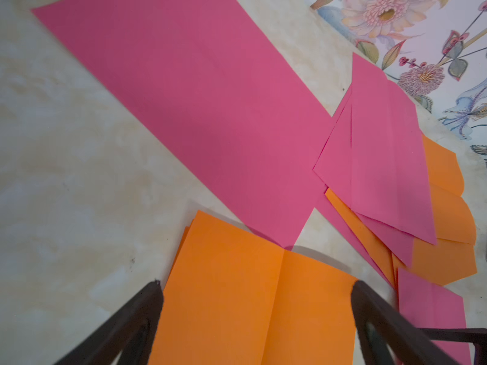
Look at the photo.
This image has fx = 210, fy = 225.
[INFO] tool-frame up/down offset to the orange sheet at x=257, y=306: Down: 0.09 metres.
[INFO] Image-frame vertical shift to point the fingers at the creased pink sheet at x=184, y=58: Up.
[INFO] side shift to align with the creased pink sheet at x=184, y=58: Left: 0.08 metres.
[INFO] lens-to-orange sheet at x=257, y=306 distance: 0.18 metres.
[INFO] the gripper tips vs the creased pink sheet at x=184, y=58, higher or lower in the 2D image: Lower.
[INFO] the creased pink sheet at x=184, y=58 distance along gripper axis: 0.18 metres.
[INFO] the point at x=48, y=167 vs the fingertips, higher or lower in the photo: Higher.
